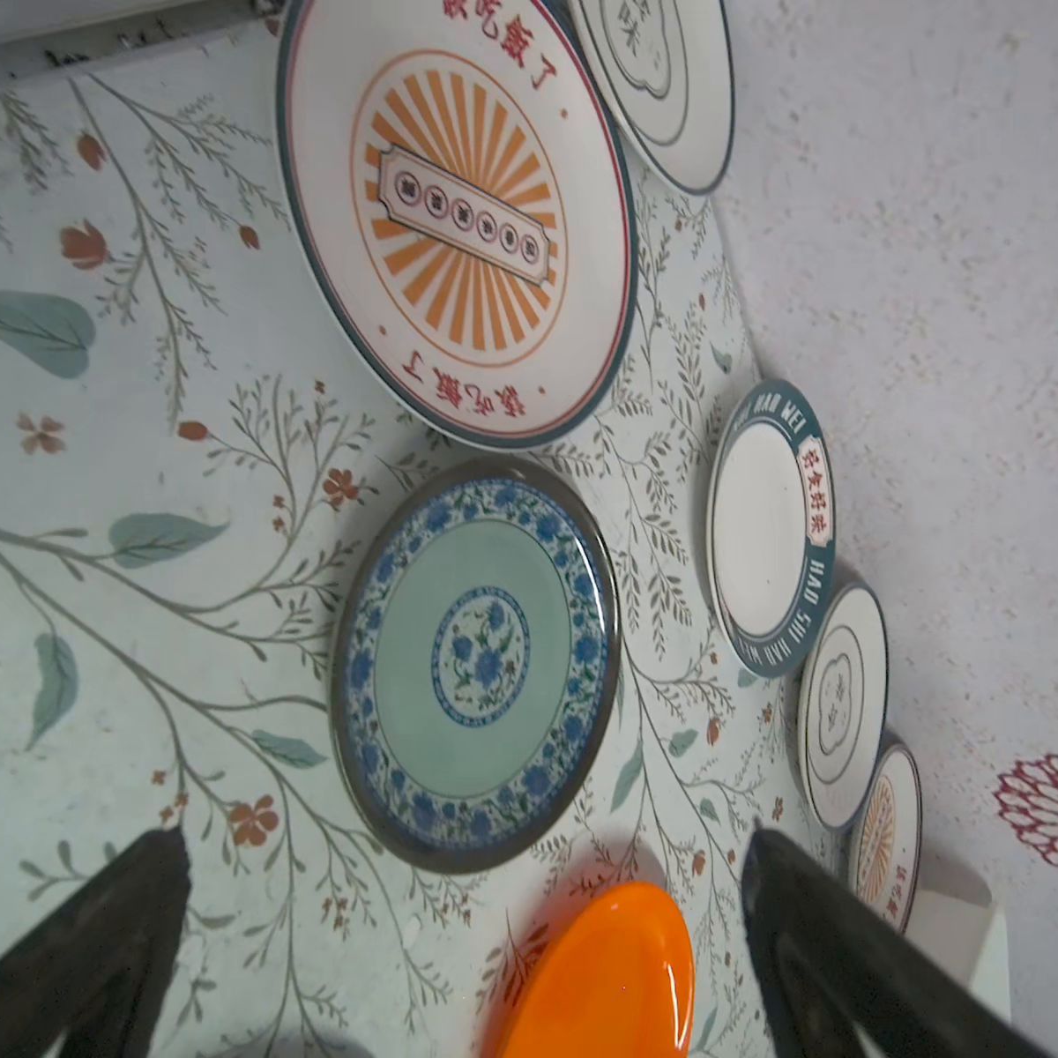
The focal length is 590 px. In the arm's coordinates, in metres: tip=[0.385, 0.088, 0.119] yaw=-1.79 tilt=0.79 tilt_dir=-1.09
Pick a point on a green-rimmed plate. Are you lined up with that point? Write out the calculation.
Green-rimmed plate: at (473, 681)
Going straight down, the gripper lands at: (226, 701)
Gap right in the image ≈ 0.098 m
Gap up in the image ≈ -0.008 m (measured parallel to the ground, though from here the point appears above the landing spot)
Image right, in the arm's axes = (cos(yaw), sin(yaw)) = (cos(-1.79), sin(-1.79)) = (-0.217, -0.976)
Image up, in the arm's axes = (-sin(yaw), cos(yaw)) = (0.976, -0.217)
Move = gap right · image right + gap up · image up = 0.098 · (-0.217, -0.976) + (-0.008) · (0.976, -0.217) = (-0.029, -0.094) m
Goal = tip + move = (0.385, 0.088) + (-0.029, -0.094) = (0.356, -0.006) m
Distance to move = √((-0.029)² + (-0.094)²) = 0.098 m
Lined up (within 0.02 m)? 0.098 ≥ 0.02, so no
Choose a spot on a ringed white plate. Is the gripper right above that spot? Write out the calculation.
Ringed white plate: at (456, 178)
Going straight down, the gripper lands at: (226, 701)
Gap right in the image ≈ 0.085 m
Gap up in the image ≈ 0.182 m
Image right, in the arm's axes = (cos(yaw), sin(yaw)) = (cos(-1.79), sin(-1.79)) = (-0.217, -0.976)
Image up, in the arm's axes = (-sin(yaw), cos(yaw)) = (0.976, -0.217)
Move = gap right · image right + gap up · image up = 0.085 · (-0.217, -0.976) + 0.182 · (0.976, -0.217) = (0.159, -0.122) m
Goal = tip + move = (0.385, 0.088) + (0.159, -0.122) = (0.544, -0.034) m
Distance to move = √(0.159² + (-0.122)²) = 0.200 m
Lined up (within 0.02 m)? 0.200 ≥ 0.02, so no
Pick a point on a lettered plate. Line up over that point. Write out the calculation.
Lettered plate: at (773, 494)
Going straight down, the gripper lands at: (226, 701)
Gap right in the image ≈ 0.366 m
Gap up in the image ≈ 0.074 m
Image right, in the arm's axes = (cos(yaw), sin(yaw)) = (cos(-1.79), sin(-1.79)) = (-0.217, -0.976)
Image up, in the arm's axes = (-sin(yaw), cos(yaw)) = (0.976, -0.217)
Move = gap right · image right + gap up · image up = 0.366 · (-0.217, -0.976) + 0.074 · (0.976, -0.217) = (-0.007, -0.373) m
Goal = tip + move = (0.385, 0.088) + (-0.007, -0.373) = (0.378, -0.285) m
Distance to move = √((-0.007)² + (-0.373)²) = 0.373 m
Lined up before the move (within 0.02 m)? 0.373 ≥ 0.02, so no
